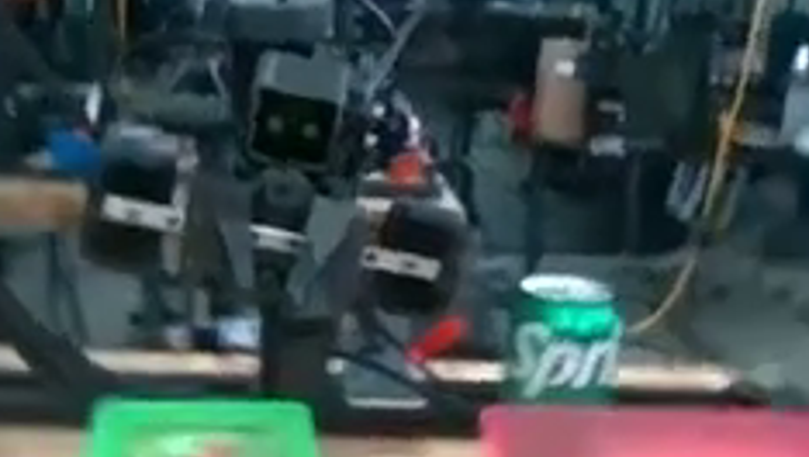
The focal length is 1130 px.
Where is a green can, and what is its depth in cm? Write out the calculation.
Pixel: (568, 330)
Endpoints: (556, 401), (572, 278)
Size in pixels = √((572 − 556)² + (401 − 278)²) = 124 px
True size ≈ 7.2 cm
Depth = focal length × true size / size in pixels = 1130 × 7.2 / 124 = 65.6 cm
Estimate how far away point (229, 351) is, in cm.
93.5
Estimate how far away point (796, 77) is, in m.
4.23
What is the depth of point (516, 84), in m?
4.08
